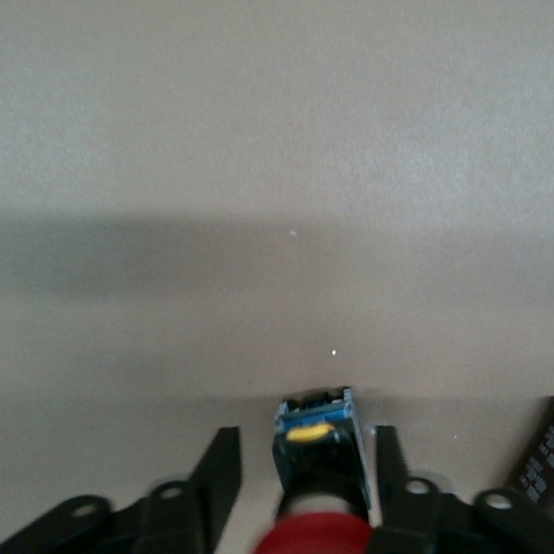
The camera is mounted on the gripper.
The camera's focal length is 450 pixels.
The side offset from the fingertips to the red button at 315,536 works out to 0.2 inches right.
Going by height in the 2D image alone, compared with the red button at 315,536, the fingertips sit higher.
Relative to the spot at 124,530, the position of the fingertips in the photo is higher.
